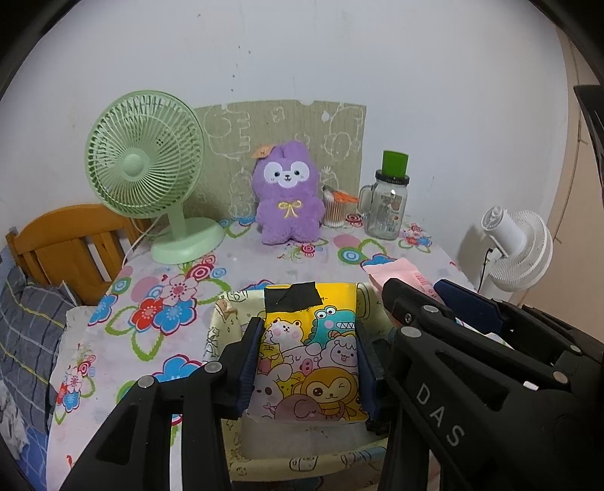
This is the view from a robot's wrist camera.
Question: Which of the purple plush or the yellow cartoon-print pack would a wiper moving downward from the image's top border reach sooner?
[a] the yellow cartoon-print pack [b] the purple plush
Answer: [b] the purple plush

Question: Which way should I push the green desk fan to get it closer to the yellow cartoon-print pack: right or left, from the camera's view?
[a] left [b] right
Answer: [b] right

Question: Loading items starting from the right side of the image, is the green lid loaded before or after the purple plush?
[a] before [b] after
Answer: [a] before

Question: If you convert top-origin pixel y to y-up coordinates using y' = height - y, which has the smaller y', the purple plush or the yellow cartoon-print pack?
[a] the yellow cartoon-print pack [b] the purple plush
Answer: [a] the yellow cartoon-print pack

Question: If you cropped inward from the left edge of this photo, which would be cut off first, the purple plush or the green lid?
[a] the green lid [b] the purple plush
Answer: [b] the purple plush

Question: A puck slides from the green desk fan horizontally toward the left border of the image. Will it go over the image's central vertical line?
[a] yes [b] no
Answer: [b] no

